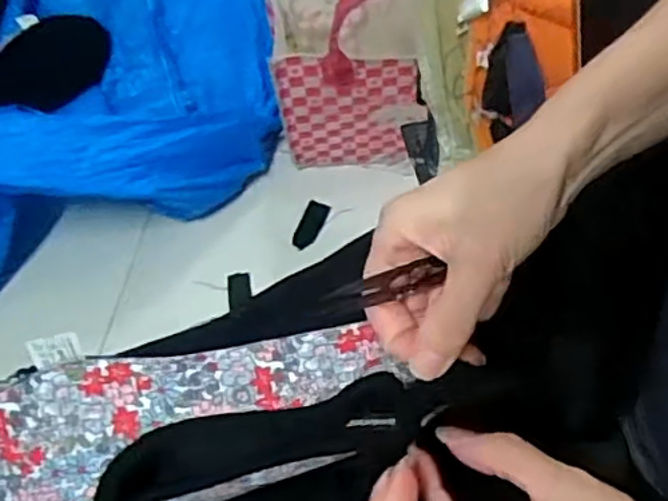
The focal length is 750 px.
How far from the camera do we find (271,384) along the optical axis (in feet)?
1.17

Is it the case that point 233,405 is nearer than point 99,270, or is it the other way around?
point 233,405

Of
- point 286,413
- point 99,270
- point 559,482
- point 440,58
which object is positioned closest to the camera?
point 559,482

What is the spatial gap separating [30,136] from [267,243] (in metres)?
0.26

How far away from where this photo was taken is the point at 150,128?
32.14 inches

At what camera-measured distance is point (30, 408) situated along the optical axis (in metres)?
0.36

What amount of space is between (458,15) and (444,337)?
26.0 cm

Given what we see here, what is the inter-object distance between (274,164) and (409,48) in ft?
0.68

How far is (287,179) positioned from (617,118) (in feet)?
1.93

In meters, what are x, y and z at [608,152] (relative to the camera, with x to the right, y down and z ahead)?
(0.132, -0.047, 0.348)

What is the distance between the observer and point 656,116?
1.164 ft

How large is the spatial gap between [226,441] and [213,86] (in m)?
0.71

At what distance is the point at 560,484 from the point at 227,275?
1.988 feet

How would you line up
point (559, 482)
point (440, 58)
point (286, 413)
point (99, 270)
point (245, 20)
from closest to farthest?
point (559, 482), point (286, 413), point (440, 58), point (99, 270), point (245, 20)

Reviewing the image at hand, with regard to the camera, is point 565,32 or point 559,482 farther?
point 565,32

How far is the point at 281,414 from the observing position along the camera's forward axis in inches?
13.76

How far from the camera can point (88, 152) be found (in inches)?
31.20

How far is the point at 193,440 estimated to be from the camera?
1.149ft

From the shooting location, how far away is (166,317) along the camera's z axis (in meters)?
0.85

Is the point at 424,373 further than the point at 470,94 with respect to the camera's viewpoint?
No

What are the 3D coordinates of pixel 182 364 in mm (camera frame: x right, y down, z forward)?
(-72, 55, 367)

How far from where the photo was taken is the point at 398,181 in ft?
2.96

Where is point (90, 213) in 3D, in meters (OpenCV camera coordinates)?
(-0.276, -0.041, 0.894)
